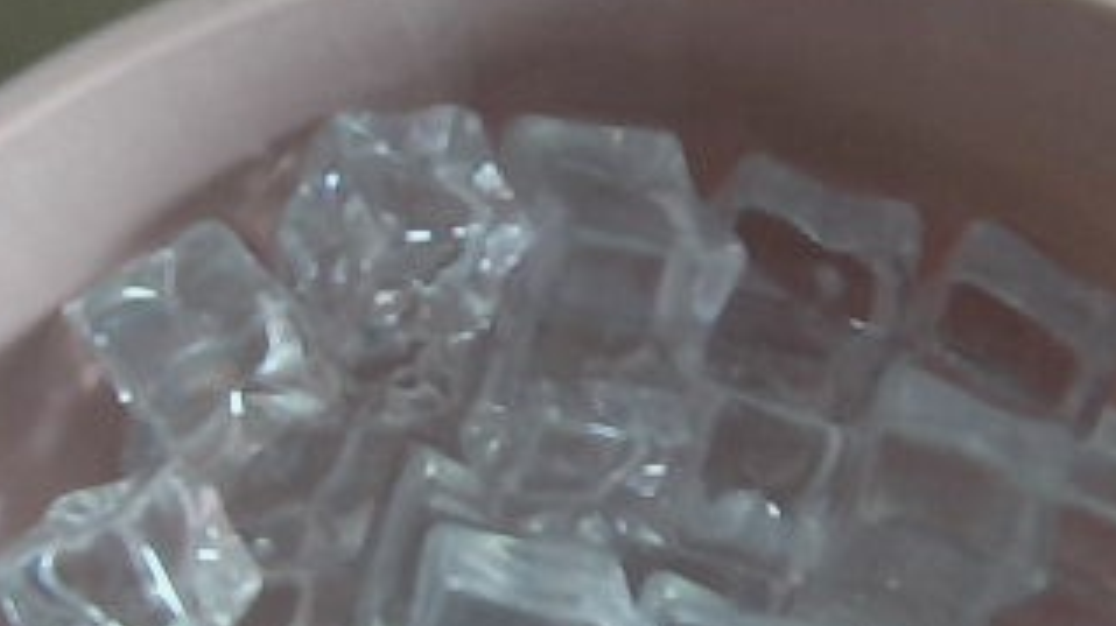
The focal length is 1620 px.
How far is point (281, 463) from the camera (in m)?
0.174
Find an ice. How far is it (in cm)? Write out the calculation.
Pixel: (1002, 316)
Edges: (931, 276), (1112, 383)
Apparent span = sqrt((1112 - 931)^2 + (383 - 276)^2) = 210 px
Actual span: about 2.5 cm
Depth = focal length * actual span / apparent span = 1620 * 2.5 / 210 = 19.3 cm
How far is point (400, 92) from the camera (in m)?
0.161
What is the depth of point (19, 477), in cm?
17.6
